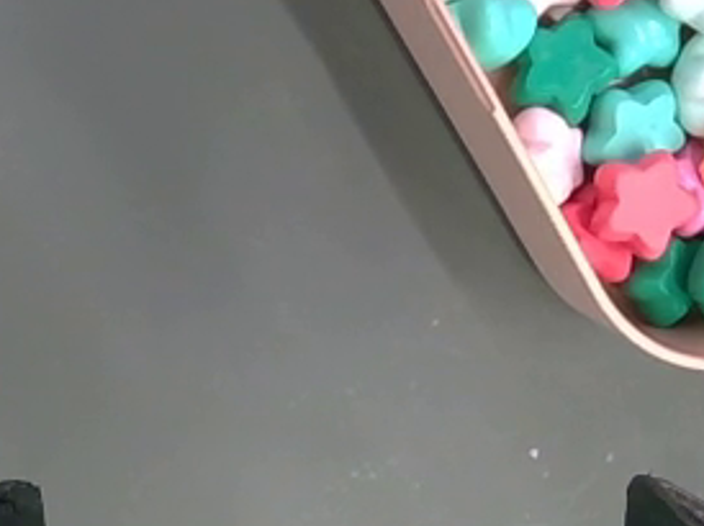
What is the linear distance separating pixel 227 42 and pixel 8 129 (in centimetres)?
5.3

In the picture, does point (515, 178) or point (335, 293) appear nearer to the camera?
point (515, 178)

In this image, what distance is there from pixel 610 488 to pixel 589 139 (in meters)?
0.095

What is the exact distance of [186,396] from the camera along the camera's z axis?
0.243 meters

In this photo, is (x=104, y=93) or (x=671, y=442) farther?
(x=671, y=442)

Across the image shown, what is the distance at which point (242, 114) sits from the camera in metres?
0.236

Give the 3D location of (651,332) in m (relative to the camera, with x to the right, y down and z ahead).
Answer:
(0.071, 0.017, 0.240)

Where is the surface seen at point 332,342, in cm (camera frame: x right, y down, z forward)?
(-0.5, 2.0, 24.7)

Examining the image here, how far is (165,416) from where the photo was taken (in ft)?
0.796

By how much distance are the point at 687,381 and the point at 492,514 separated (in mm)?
63

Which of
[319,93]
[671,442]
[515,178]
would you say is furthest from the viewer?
[671,442]

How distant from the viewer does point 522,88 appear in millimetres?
229

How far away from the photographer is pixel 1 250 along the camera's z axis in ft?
0.755

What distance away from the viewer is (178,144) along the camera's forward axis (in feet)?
0.768

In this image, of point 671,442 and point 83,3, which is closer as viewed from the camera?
point 83,3

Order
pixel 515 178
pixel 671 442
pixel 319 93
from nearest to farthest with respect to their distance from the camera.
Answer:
pixel 515 178, pixel 319 93, pixel 671 442

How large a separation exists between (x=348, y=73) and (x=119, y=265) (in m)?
0.070

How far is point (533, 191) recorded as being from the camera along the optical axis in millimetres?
207

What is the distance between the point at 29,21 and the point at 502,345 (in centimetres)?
13.5

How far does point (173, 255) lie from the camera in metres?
0.237

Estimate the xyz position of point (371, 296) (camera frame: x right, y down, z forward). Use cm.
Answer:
(0.5, 0.9, 24.7)

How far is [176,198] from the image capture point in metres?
0.236

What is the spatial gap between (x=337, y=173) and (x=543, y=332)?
0.067 m
